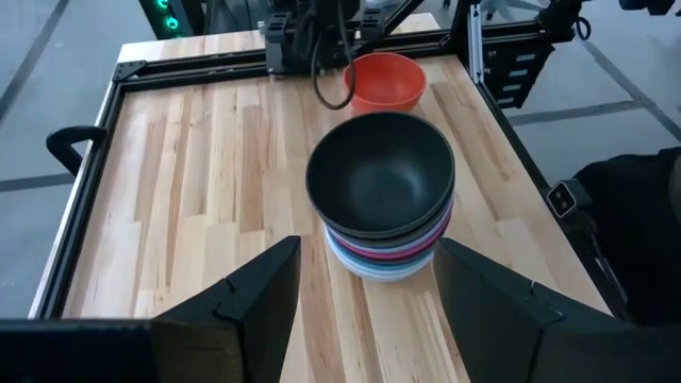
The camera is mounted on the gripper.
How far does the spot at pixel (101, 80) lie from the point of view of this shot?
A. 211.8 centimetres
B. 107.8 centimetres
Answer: A. 211.8 centimetres
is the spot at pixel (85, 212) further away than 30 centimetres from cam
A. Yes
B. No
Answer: A. Yes
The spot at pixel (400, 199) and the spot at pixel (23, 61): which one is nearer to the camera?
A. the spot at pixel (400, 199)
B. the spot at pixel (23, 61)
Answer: A. the spot at pixel (400, 199)
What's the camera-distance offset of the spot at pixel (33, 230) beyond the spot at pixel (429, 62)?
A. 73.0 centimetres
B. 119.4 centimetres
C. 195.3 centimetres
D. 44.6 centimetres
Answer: A. 73.0 centimetres
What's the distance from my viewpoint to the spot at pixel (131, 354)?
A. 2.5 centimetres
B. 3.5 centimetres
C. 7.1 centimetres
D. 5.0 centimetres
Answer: B. 3.5 centimetres
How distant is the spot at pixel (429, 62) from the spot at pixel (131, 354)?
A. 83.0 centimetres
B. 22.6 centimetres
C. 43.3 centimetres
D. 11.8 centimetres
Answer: A. 83.0 centimetres
